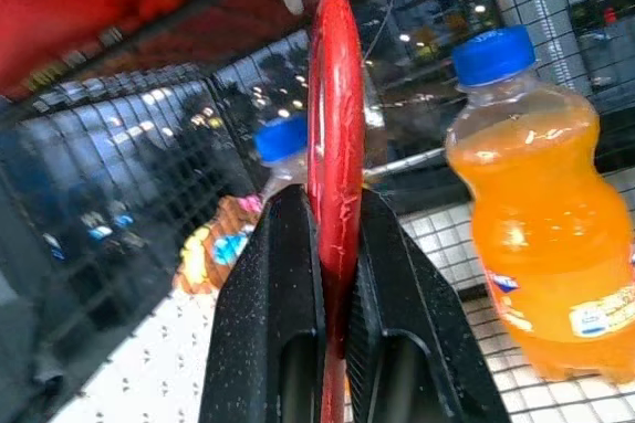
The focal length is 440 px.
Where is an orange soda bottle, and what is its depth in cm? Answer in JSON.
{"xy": [541, 221], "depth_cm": 17.6}
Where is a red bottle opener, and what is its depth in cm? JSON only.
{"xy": [334, 122], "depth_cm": 6.8}
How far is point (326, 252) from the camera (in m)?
0.069
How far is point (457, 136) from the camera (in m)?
0.192
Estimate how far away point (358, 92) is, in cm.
6.9
